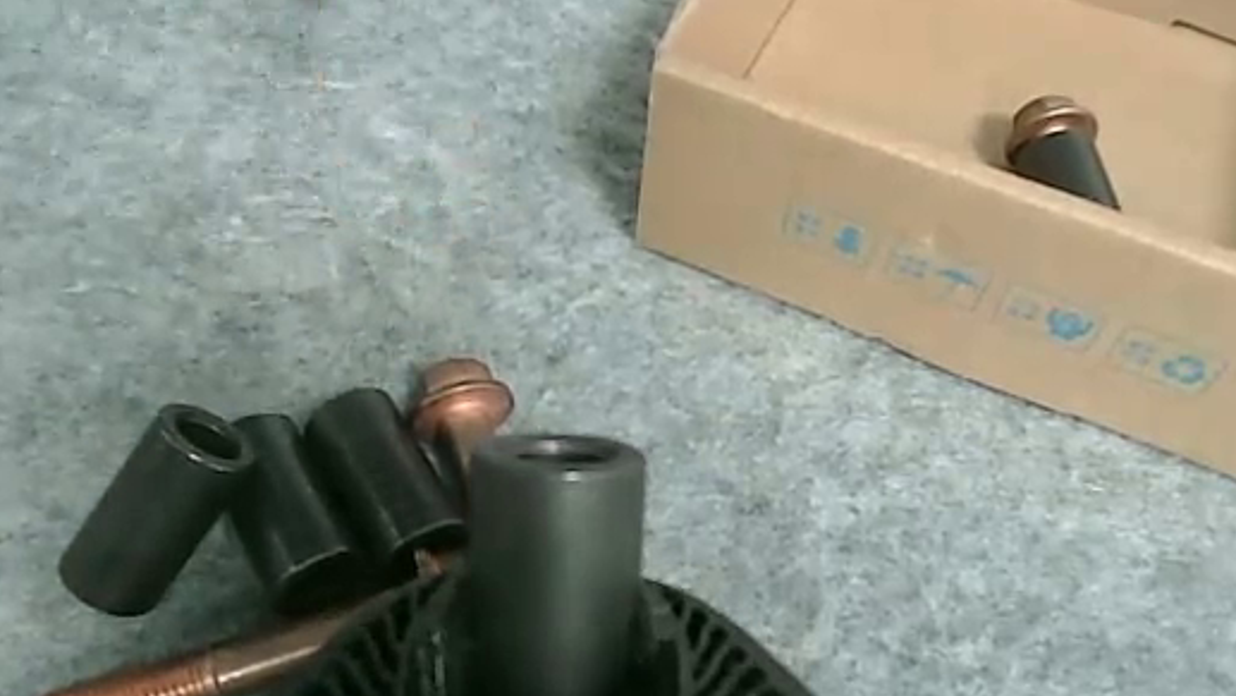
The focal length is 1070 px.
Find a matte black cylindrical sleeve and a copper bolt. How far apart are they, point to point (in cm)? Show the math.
Matte black cylindrical sleeve: pixel (185, 469), depth ≈ 17.2 cm
Copper bolt: pixel (460, 410), depth ≈ 20.0 cm
Offset in the image plane ≈ 4.0 cm
Depth offset = 20.0 - 17.2 = 2.8 cm
Distance = √(offset in the image plane² + depth offset²) = √(4.0² + 2.8²) = 4.9 cm
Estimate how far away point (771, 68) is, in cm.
28.0
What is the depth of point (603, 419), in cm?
21.5
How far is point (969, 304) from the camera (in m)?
0.211
